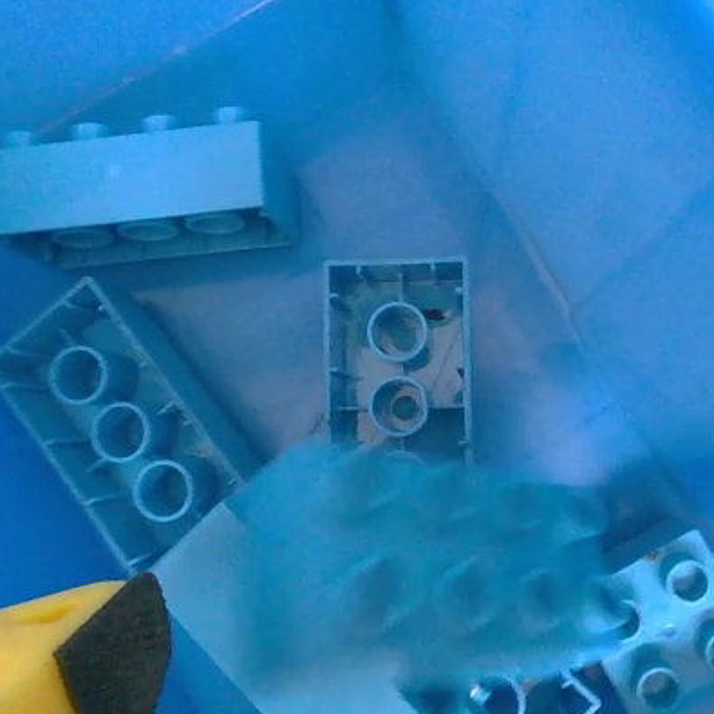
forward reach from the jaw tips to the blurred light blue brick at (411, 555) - 2 cm
